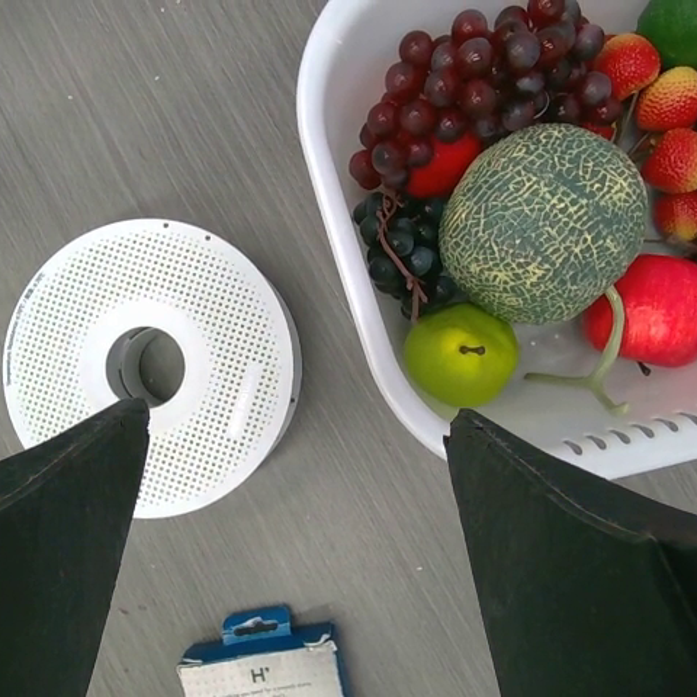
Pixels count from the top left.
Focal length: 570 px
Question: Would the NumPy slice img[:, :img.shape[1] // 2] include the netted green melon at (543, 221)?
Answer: No

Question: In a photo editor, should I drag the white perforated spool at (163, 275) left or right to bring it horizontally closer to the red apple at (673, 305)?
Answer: Right

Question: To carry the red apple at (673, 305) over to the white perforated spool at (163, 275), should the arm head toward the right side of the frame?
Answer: No

